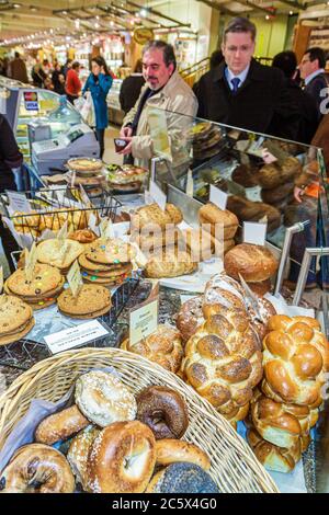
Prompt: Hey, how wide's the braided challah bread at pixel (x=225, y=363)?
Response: Approximately 0.16 m

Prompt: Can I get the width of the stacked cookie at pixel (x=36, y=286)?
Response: Approximately 0.15 m

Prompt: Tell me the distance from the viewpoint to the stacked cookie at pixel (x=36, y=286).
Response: Approximately 1.24 m

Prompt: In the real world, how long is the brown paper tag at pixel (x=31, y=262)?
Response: Approximately 0.09 m

